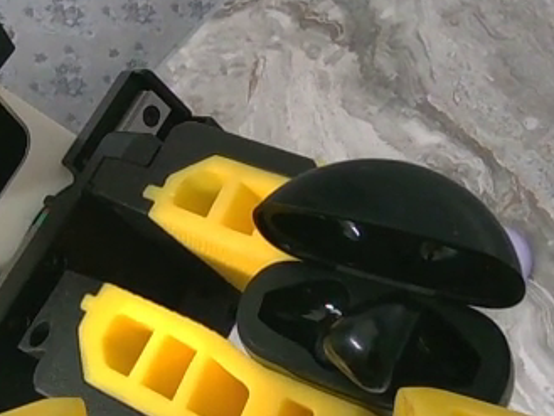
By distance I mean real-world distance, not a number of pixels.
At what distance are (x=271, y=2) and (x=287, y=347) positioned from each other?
1.996ft

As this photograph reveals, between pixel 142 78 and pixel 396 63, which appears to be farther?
pixel 396 63

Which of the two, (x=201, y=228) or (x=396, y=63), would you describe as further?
(x=396, y=63)

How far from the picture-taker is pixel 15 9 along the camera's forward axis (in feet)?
2.117

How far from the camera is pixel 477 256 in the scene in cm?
10.3

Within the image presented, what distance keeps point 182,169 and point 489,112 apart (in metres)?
0.418

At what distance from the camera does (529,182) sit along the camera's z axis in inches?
18.94

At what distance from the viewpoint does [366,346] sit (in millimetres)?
110

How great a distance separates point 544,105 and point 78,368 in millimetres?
452

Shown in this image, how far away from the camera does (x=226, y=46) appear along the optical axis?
68.1 cm

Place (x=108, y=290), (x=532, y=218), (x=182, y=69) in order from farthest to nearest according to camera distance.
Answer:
(x=182, y=69)
(x=532, y=218)
(x=108, y=290)

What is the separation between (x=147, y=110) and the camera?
0.179 m

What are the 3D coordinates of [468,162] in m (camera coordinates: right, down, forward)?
(0.145, -0.035, 0.507)

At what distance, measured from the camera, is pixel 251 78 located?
2.121 feet

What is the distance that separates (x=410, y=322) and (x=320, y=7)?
57.5 centimetres

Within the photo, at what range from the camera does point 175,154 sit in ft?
0.497

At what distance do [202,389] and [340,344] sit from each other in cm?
3.1

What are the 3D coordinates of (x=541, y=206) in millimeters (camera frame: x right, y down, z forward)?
(184, -2, 471)

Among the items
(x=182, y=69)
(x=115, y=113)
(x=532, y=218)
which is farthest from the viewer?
(x=182, y=69)

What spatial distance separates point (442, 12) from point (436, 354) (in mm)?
515

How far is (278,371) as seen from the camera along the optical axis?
12.1 centimetres

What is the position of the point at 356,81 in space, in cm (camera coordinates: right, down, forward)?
(7.0, -11.3, 58.6)

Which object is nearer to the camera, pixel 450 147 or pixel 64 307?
pixel 64 307
